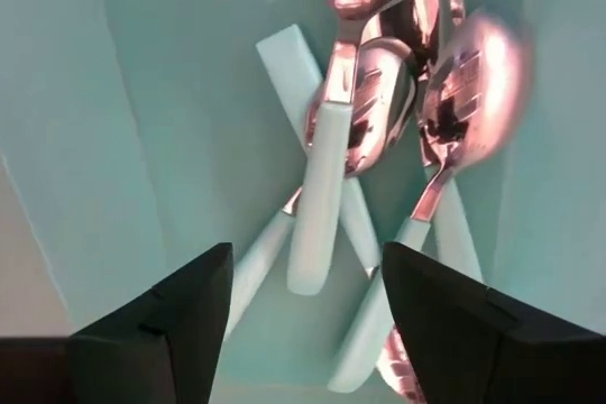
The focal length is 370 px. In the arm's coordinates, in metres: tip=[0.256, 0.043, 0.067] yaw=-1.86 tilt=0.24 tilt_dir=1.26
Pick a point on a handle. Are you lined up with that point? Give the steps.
Handle: pixel (320, 202)
Where the gripper would land: (332, 215)
Offset right in the image ~ -0.005 m
Offset up in the image ~ 0.005 m
Image right, in the arm's axes = (cos(yaw), sin(yaw)) = (cos(-1.86), sin(-1.86)) = (-0.285, -0.958)
Image up, in the arm's axes = (-sin(yaw), cos(yaw)) = (0.958, -0.285)
Move = offset right * image right + offset up * image up = -0.005 * (-0.285, -0.958) + 0.005 * (0.958, -0.285) = (0.006, 0.003) m
Target = tip + move = (0.256, 0.043) + (0.006, 0.003) = (0.262, 0.046) m
Length of the move = sqrt(0.006**2 + 0.003**2) = 0.007 m
Lined up (within 0.02 m)? 0.007 < 0.02, so yes
